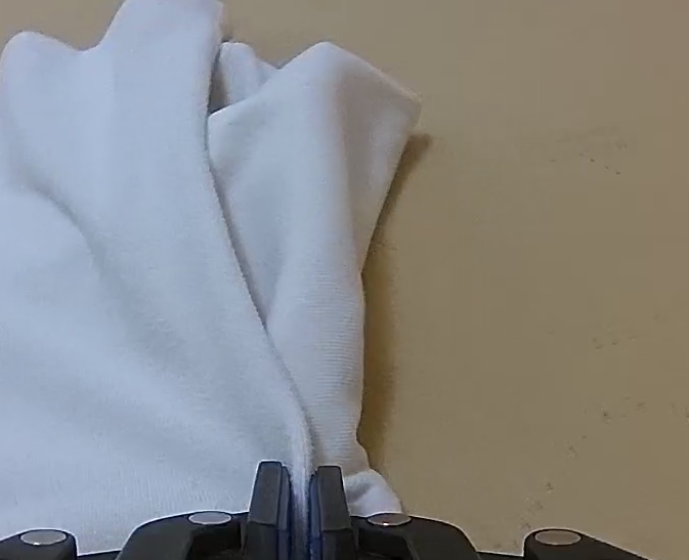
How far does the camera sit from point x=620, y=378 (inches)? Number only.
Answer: 7.4
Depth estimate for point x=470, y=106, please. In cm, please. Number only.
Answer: 26.5
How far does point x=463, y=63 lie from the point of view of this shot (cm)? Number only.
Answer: 28.3
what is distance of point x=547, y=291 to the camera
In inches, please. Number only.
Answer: 8.2
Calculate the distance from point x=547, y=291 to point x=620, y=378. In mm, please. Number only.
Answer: 34
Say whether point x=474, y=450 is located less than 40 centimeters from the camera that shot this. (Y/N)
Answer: Y
